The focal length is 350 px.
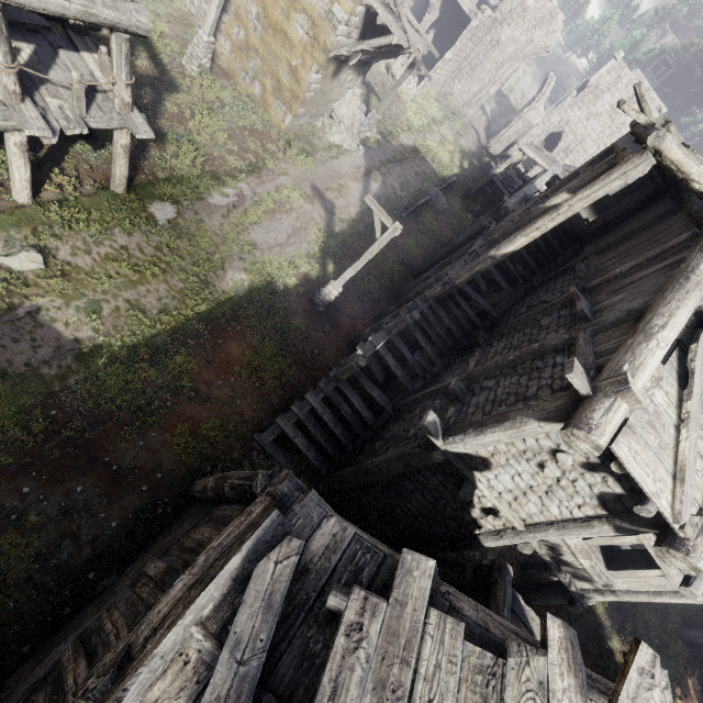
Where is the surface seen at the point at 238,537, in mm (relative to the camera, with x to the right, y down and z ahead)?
(-1439, 2379, 4492)

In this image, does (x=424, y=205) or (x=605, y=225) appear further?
(x=424, y=205)

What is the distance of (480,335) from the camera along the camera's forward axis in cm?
1077

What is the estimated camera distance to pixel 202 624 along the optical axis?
12.1ft

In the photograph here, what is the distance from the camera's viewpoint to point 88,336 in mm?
8961

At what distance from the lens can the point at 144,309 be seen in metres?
10.1

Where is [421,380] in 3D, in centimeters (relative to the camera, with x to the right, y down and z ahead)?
(227, 95, 1146)

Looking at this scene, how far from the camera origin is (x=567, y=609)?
12305mm

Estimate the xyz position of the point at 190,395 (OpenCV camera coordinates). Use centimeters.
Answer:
(-455, 126, 994)

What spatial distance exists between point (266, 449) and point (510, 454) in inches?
261

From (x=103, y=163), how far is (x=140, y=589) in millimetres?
12719

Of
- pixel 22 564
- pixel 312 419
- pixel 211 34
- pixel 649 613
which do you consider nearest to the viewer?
pixel 22 564

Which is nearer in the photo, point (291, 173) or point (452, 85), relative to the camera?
point (291, 173)

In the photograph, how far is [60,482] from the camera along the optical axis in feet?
25.0

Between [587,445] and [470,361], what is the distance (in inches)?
195

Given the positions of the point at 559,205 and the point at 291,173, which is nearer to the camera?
the point at 559,205

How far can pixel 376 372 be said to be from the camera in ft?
36.5

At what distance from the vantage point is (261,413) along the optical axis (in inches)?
433

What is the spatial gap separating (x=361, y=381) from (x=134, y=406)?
6.26 m

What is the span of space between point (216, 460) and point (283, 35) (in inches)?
696

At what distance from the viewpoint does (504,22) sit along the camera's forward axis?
95.7ft

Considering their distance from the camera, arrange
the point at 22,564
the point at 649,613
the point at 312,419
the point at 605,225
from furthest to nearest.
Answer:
the point at 649,613, the point at 605,225, the point at 312,419, the point at 22,564

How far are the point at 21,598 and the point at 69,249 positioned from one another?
8.11m
